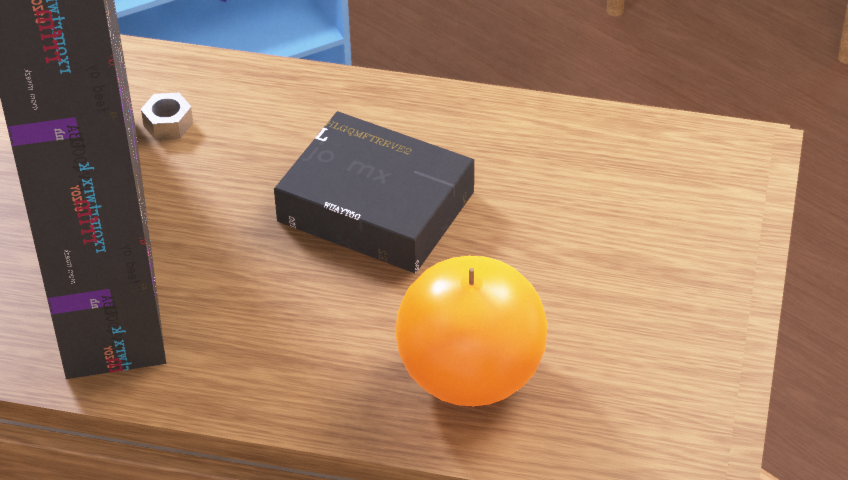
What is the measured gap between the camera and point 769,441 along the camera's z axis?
8.406ft

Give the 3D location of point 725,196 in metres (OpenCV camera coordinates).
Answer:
(0.172, -0.025, 1.107)

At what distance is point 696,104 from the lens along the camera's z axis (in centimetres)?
301.7

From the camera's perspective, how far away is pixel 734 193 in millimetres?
1108

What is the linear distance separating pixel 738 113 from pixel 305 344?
2.057m

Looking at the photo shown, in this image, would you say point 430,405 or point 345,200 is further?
point 345,200

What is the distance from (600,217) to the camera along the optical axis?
1.097m

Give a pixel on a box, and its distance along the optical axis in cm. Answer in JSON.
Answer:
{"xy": [375, 191], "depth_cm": 107.5}

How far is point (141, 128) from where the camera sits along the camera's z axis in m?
1.153

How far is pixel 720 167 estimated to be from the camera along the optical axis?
1123mm

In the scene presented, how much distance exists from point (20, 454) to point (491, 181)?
306 millimetres

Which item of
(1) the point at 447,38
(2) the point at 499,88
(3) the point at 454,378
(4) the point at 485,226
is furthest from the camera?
(1) the point at 447,38

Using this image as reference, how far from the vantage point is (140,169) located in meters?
1.113

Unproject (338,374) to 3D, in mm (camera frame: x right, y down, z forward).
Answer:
(-45, 71, 1020)

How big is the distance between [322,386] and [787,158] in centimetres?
31.2

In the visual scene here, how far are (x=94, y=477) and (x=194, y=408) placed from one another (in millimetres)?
68

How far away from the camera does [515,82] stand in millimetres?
3059

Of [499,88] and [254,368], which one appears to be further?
[499,88]
